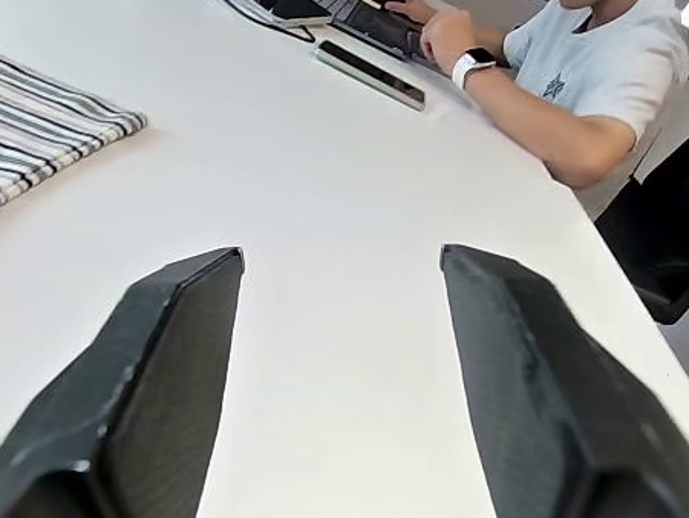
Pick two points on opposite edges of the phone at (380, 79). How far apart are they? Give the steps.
Real size ≈ 14.6 cm
Edges: (318, 47), (424, 102)
Apparent size = √((424 - 318)² + (102 - 47)²) = 119 px
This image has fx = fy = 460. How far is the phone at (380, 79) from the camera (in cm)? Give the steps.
Depth = focal length · real size / apparent size = 460 · 14.6 / 119 = 56.4 cm
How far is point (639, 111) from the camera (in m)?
0.661
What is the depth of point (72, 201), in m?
0.226
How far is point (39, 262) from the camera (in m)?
0.193
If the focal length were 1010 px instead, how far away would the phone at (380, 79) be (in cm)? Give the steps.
Depth = focal length · real size / apparent size = 1010 · 14.6 / 119 = 123.9 cm
